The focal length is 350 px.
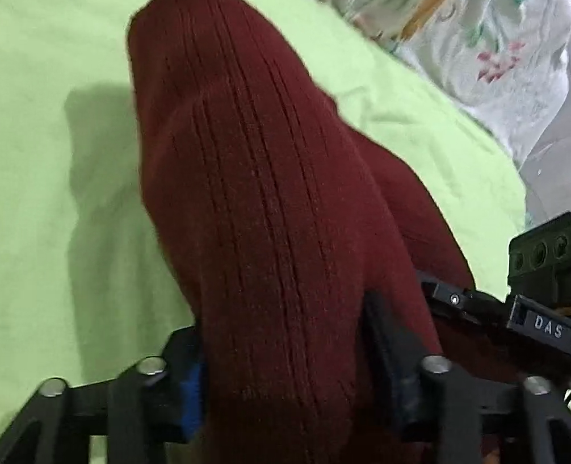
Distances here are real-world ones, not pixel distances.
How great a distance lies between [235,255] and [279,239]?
1.3cm

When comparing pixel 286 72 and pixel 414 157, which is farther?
pixel 414 157

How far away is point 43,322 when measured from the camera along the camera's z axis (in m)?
0.105

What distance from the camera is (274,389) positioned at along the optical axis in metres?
0.084

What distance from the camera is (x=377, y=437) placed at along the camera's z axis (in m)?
0.086

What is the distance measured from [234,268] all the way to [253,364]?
0.026m

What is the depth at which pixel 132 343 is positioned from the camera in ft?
0.418

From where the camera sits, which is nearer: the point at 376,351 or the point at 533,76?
the point at 376,351

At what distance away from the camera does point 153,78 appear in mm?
120

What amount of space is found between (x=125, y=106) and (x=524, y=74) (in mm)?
784

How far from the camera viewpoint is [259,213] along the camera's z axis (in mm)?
94

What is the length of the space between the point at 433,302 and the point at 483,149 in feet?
1.989

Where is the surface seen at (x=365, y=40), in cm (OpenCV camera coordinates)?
(11.1, -26.6, 42.9)

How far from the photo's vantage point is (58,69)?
13.9 cm

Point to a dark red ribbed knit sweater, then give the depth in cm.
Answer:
(267, 190), 9.5 cm

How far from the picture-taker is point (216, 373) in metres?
0.088

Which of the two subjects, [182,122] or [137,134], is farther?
[137,134]

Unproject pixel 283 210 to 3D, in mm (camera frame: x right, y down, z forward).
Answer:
(-1, -6, 94)
